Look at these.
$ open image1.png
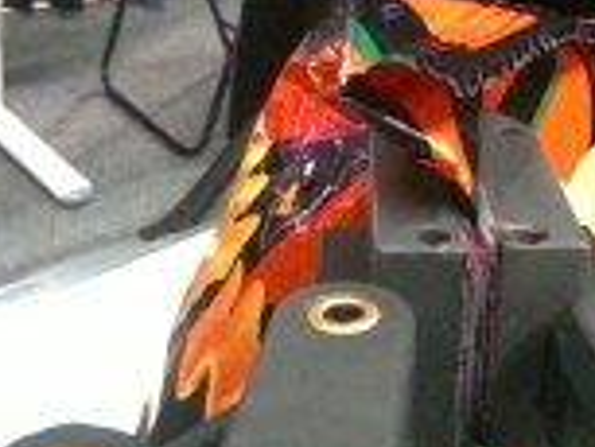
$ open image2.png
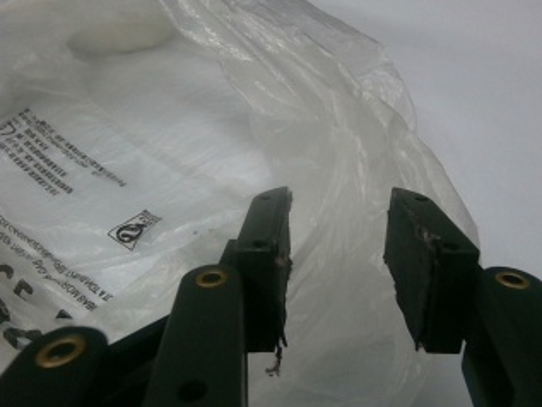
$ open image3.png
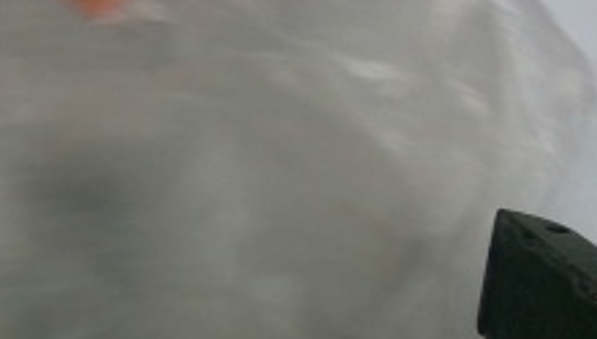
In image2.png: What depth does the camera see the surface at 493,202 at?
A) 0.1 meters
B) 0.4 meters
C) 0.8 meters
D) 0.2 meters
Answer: D
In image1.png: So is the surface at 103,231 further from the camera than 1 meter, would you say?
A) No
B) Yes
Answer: B
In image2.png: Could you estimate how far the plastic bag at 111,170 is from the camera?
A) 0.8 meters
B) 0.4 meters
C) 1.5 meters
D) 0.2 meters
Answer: D
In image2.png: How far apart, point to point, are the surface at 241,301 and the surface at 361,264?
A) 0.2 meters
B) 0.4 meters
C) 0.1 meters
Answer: C
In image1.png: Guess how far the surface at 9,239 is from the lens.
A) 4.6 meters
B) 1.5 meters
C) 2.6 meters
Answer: B
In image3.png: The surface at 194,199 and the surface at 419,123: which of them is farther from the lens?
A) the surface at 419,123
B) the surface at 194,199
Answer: A
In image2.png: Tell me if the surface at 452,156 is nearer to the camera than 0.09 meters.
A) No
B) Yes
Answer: A
